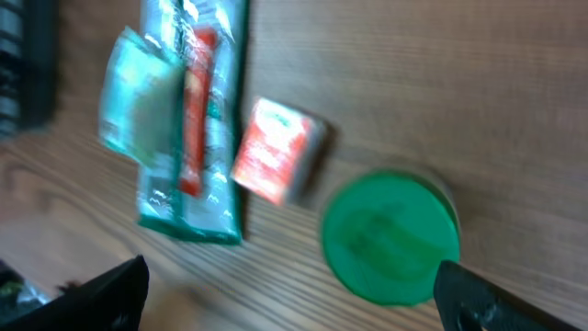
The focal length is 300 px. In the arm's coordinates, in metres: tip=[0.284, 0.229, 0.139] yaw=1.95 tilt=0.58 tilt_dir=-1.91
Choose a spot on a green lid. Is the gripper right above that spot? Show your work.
Green lid: at (390, 235)
Where the gripper would land: (346, 227)
Error right in the picture ≈ 0.021 m
Error up in the picture ≈ -0.001 m
Picture right, in the arm's axes = (cos(yaw), sin(yaw)) = (cos(1.95), sin(1.95)) = (-0.370, 0.929)
Picture up, in the arm's axes = (-sin(yaw), cos(yaw)) = (-0.929, -0.370)
Move = error right * picture right + error up * picture up = 0.021 * (-0.370, 0.929) + (-0.001) * (-0.929, -0.370) = (-0.007, 0.020) m
Target = tip + move = (0.284, 0.229) + (-0.007, 0.020) = (0.277, 0.249) m
Distance to move = sqrt((-0.007)^2 + 0.020^2) = 0.021 m
Lined up (within 0.02 m)? 0.021 >= 0.02, so no
